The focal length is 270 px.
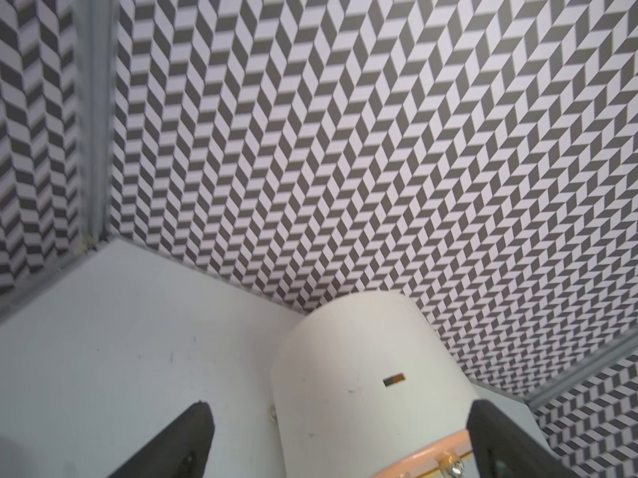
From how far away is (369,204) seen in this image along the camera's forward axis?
0.507 meters

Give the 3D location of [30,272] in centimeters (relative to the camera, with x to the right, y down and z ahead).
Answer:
(-47.6, 5.3, 45.5)

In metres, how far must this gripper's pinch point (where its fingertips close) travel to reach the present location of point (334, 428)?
0.180

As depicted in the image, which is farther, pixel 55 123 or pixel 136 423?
pixel 55 123

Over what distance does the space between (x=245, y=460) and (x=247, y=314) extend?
24.5 centimetres

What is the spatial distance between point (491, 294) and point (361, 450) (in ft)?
1.703

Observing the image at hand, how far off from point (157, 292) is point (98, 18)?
387 mm

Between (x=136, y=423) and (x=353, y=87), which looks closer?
(x=136, y=423)

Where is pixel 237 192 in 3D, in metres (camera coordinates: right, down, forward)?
(-0.153, -0.081, 0.520)

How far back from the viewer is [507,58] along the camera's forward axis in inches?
15.01

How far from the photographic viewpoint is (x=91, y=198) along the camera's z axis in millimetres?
516

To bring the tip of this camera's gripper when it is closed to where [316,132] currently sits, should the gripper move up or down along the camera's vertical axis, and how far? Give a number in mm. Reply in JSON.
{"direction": "up", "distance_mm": 220}

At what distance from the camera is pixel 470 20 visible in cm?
36.4

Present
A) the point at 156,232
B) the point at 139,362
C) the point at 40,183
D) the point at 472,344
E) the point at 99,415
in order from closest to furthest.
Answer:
the point at 99,415
the point at 139,362
the point at 40,183
the point at 156,232
the point at 472,344

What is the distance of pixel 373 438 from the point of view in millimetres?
217

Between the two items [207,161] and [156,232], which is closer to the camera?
[207,161]

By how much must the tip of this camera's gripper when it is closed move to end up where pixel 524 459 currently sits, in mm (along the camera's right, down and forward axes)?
(46, -7, -32)

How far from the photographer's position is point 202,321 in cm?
49.3

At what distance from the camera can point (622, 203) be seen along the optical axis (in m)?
0.470

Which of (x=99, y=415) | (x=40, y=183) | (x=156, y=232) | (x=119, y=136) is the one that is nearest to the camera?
(x=99, y=415)

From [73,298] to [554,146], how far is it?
0.796 m

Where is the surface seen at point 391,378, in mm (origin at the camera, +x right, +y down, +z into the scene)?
(69, 124, 245)

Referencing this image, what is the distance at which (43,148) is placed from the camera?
15.88 inches

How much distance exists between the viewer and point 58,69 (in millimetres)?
385

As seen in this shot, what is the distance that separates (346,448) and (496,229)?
1.550 feet

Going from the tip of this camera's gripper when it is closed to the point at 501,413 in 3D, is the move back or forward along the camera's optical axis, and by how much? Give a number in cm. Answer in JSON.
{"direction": "back", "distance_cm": 1.7}

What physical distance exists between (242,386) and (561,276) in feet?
2.215
